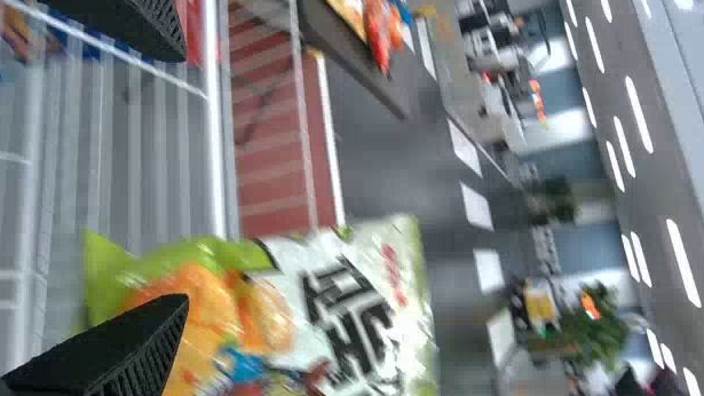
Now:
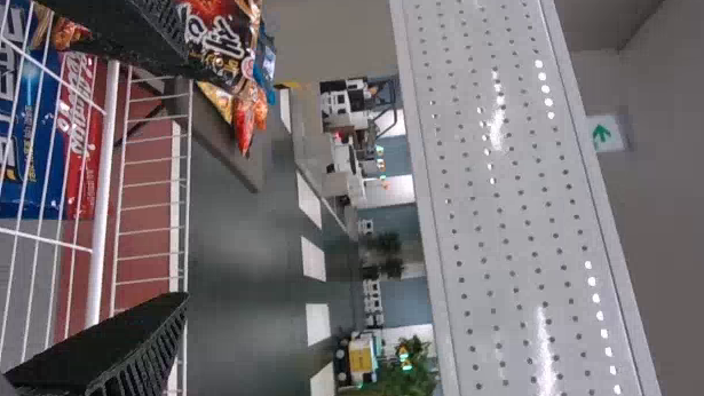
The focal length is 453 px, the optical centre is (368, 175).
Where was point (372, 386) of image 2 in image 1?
[555, 333]
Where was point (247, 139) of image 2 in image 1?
[385, 57]
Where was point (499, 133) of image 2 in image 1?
out of view
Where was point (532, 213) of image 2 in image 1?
out of view
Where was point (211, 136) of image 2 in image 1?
[343, 51]
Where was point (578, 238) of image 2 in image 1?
out of view
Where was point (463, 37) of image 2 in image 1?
out of view
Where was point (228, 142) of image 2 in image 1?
[365, 62]
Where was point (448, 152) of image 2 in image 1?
out of view
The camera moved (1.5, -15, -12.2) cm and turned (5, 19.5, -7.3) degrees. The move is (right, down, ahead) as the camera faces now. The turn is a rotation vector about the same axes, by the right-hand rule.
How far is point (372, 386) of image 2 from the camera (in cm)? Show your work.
Match in image 1: (555, 333)
Lens distortion: small
Corrected for the turn = (555, 333) rotated by (-5, -19.5, 7.3) degrees = (372, 379)
Disparity in y = 379 − 386 = -7 px, too small to triangulate
Estimated depth ≈ 674.8 cm
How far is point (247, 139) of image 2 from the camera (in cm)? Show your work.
Match in image 1: (385, 57)
Lens distortion: small
Corrected for the turn = (385, 57) rotated by (-5, -19.5, 7.3) degrees = (241, 88)
Disparity in y = 88 − 139 = -51 px
Pixels from centre = 88 − 175 = -87 px
Depth = (focal length × move down − pixels from centre × move ahead) ÷ disparity = (453 × (-15) − (-87) × (-12.2)) ÷ (-51) = (-6795 − 1061.4) ÷ (-51) = -7856.4 ÷ (-51) = 154.0 cm
